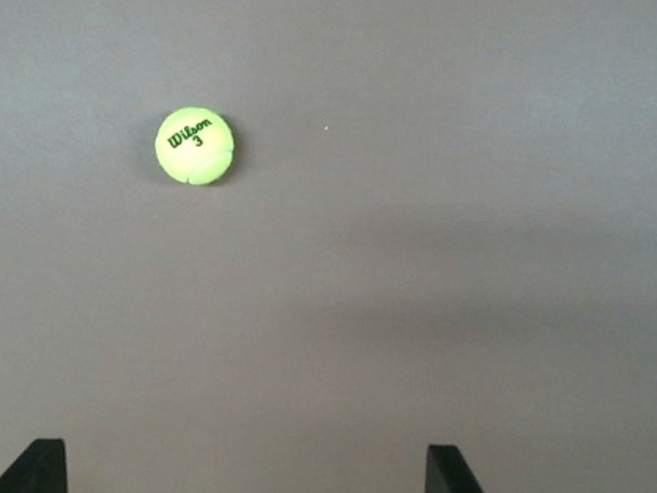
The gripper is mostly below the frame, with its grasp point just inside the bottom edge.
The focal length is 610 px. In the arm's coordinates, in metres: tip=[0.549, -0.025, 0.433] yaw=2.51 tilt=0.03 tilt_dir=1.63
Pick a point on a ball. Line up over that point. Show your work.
Ball: at (194, 145)
Spot straight below the gripper: (267, 262)
Offset right in the image ≈ -0.060 m
Offset up in the image ≈ 0.111 m
Image right, in the arm's axes = (cos(yaw), sin(yaw)) = (cos(2.51), sin(2.51)) = (-0.807, 0.590)
Image up, in the arm's axes = (-sin(yaw), cos(yaw)) = (-0.590, -0.807)
Move = offset right × image right + offset up × image up = -0.060 × (-0.807, 0.590) + 0.111 × (-0.590, -0.807) = (-0.017, -0.125) m
New position = tip + move = (0.549, -0.025) + (-0.017, -0.125) = (0.532, -0.150) m
Length of the move = √((-0.017)² + (-0.125)²) = 0.126 m
Lined up before moving (within 0.02 m)? 0.126 ≥ 0.02, so no
